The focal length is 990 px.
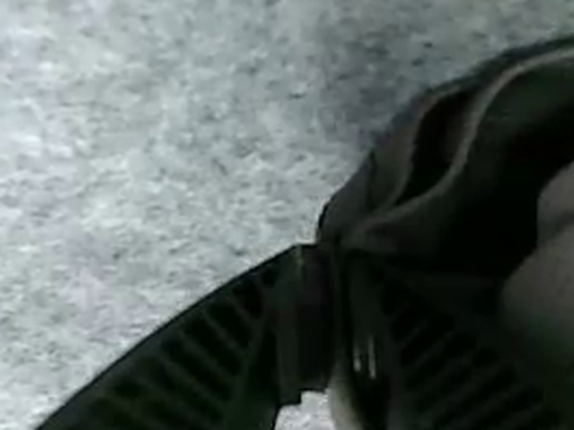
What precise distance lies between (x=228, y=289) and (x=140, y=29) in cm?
3.2

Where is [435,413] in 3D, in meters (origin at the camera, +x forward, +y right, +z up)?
(0.098, 0.014, -0.019)

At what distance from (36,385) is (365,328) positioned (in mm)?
83

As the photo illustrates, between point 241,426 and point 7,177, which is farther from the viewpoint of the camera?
point 7,177

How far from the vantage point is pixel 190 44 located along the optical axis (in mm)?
114

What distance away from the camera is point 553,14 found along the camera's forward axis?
111mm

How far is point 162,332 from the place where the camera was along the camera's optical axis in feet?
0.365

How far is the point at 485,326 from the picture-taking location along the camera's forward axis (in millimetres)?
109

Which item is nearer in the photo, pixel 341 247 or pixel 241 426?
pixel 241 426

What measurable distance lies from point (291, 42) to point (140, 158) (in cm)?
2.8

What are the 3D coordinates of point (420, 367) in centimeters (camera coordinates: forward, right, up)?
(10.4, 1.4, -1.6)

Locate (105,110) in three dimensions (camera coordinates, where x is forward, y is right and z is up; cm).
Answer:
(12.3, -2.2, 1.3)

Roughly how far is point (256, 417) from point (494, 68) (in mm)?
48

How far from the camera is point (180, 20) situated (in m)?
0.112

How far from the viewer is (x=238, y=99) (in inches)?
4.79

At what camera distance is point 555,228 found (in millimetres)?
119

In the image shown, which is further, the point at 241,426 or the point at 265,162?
the point at 265,162

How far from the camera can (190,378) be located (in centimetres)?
10.5

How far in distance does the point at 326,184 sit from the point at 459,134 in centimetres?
2.3

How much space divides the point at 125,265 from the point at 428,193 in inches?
2.00

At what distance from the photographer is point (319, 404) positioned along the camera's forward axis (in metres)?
0.184
